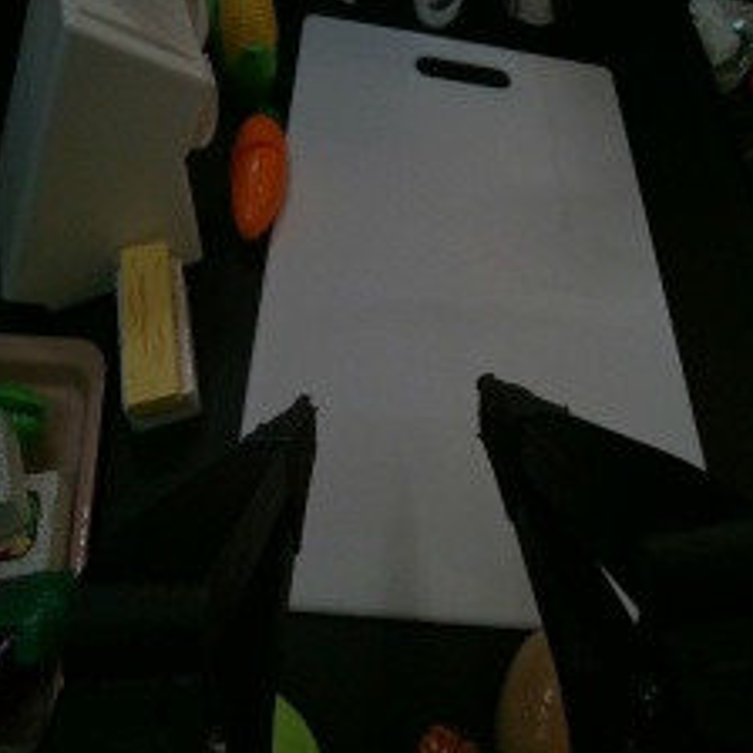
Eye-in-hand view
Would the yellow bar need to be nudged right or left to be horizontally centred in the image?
right

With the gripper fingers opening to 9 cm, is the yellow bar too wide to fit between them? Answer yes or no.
no

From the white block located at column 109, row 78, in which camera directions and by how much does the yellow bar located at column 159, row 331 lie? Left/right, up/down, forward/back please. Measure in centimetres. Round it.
0 right, 9 down, 5 forward

